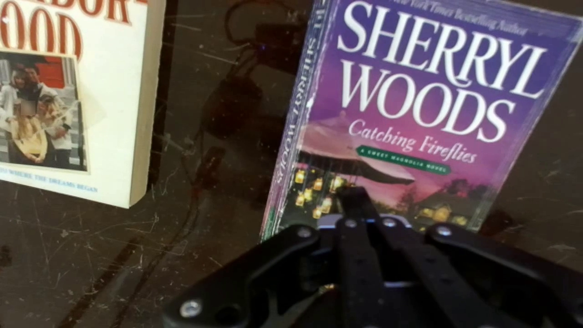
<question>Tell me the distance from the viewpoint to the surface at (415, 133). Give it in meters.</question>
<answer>Roughly 0.154 m.</answer>
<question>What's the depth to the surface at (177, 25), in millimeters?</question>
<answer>Roughly 167 mm.</answer>
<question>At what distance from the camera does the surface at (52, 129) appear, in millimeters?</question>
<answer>Roughly 166 mm.</answer>
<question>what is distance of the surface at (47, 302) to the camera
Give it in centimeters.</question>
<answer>Roughly 22.5 cm.</answer>
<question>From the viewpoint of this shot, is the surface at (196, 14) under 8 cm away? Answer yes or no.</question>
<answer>No.</answer>
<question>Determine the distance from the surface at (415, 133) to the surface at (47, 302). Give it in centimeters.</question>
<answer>Roughly 25.6 cm.</answer>
